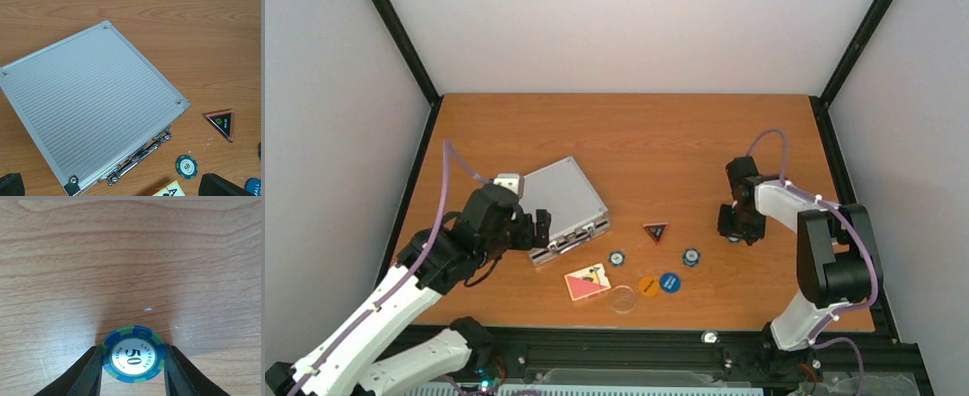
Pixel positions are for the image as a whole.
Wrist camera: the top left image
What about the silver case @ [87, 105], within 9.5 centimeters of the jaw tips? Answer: no
